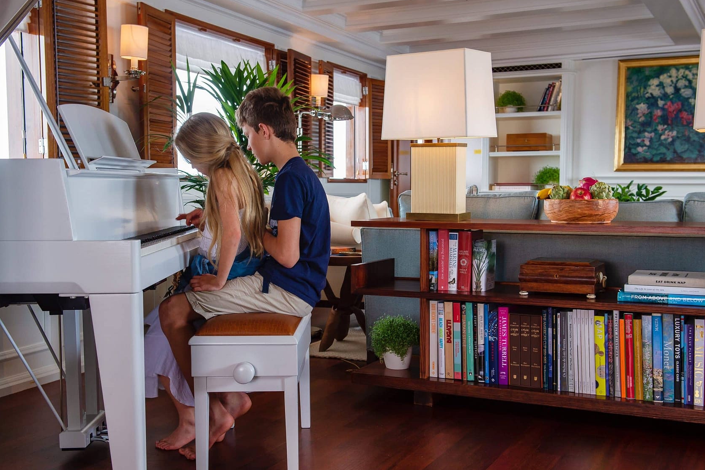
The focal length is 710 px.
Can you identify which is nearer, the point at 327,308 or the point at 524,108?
the point at 327,308

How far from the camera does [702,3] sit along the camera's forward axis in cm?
588

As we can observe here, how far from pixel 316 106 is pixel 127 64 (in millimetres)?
1716

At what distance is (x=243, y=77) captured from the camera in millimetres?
3994

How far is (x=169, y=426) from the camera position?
270cm

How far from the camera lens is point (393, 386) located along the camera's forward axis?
301cm

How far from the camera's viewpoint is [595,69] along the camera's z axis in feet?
24.5

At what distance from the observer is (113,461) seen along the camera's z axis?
1794 mm

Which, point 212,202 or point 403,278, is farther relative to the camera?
point 403,278

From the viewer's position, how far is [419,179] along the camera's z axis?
3.05 metres

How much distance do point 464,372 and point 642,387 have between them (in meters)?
0.68

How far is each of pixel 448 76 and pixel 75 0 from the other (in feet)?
7.10

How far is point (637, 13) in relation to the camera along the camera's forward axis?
20.1 feet

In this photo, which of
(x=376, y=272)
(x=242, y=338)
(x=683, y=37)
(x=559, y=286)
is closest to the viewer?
(x=242, y=338)

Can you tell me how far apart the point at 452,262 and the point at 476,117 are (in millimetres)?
607

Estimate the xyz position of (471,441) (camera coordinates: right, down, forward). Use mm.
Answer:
(427, 742, 2532)

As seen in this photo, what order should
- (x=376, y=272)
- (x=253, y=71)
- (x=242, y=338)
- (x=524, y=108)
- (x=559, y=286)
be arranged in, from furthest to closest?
(x=524, y=108), (x=253, y=71), (x=376, y=272), (x=559, y=286), (x=242, y=338)

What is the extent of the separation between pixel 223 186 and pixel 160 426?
105 cm

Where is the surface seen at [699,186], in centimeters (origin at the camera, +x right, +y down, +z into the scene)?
(348, -49, 710)

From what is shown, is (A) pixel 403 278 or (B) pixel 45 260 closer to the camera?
(B) pixel 45 260

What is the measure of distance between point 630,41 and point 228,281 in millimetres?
6084

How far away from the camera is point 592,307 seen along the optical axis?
8.66 ft

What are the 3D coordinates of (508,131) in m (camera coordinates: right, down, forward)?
(1.79, -1.18, 8.16)
